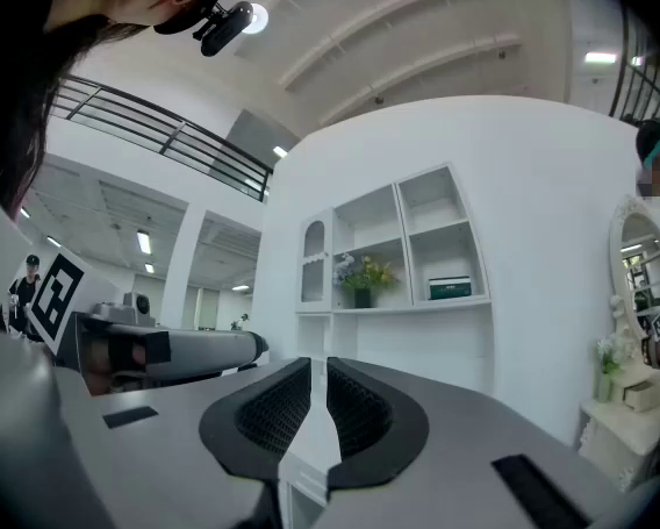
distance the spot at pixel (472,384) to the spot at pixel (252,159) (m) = 3.77
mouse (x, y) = no mouse in view
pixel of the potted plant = (360,277)
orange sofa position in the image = not found
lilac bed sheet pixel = lilac bed sheet not found
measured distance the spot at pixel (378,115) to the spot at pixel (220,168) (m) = 2.39
